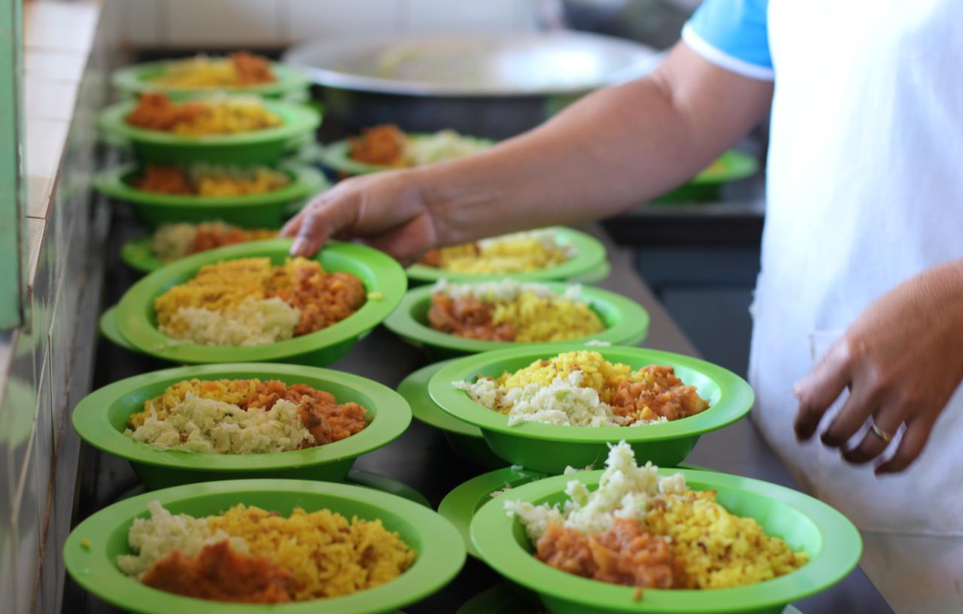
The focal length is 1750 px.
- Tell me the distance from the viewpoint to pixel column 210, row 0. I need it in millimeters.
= 2793
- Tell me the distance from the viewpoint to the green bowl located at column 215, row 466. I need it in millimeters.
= 1128
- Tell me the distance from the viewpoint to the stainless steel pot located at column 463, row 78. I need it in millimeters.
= 2341
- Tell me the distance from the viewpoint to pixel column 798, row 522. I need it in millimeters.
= 1082
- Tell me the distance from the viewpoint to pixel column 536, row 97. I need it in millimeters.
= 1958
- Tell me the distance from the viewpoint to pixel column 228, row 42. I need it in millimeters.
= 2820
